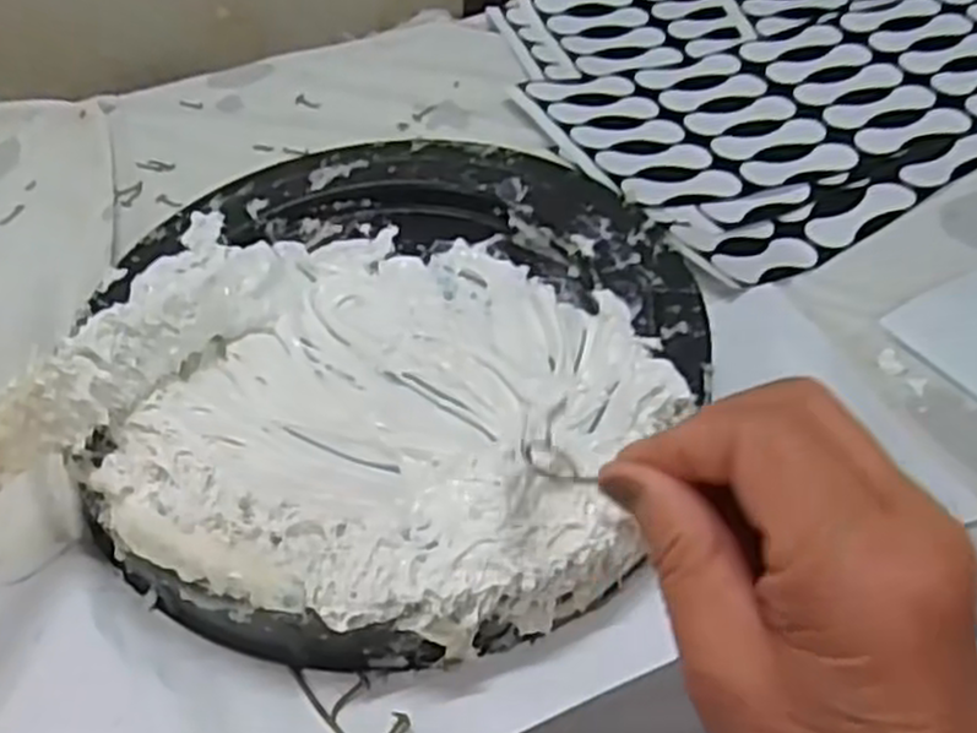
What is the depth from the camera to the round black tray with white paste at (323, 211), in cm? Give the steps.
Opposite edges: (88, 308), (707, 308)
Physical span across the view ≈ 27.3 cm
Apparent span = 707 - 88 = 619 px
Focal length ≈ 930 px
Depth = focal length * physical span / apparent span = 930 * 27.3 / 619 = 41.0 cm
